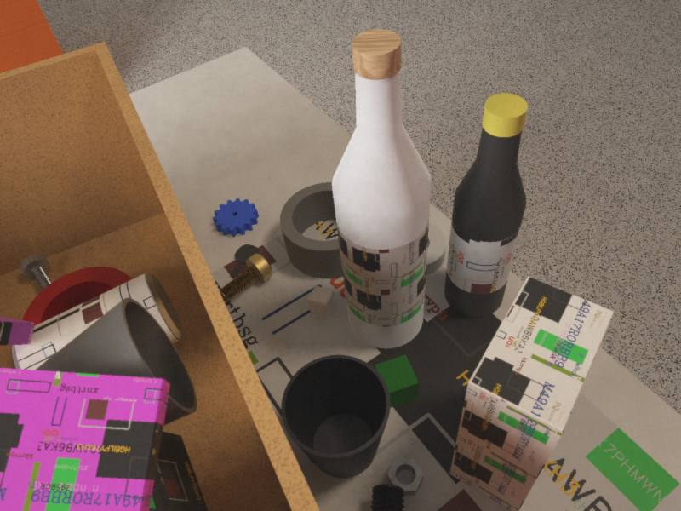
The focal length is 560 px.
From where this photo was taken, how far away is the key @ (243,256) in centimeters?
Answer:
Roughly 63.2 centimeters.
Please tell me the depth of the bolt @ (248,277) as seen from the camera. (in centimeters)
Answer:
Roughly 59.0 centimeters from the viewpoint.
What's the depth of the cup @ (337,413) in this frame in centimeters?
Answer:
Roughly 50.0 centimeters from the viewpoint.
What depth does the camera see the surface at (594,508) at in centimeters?
Answer:
43.7 centimeters, roughly.
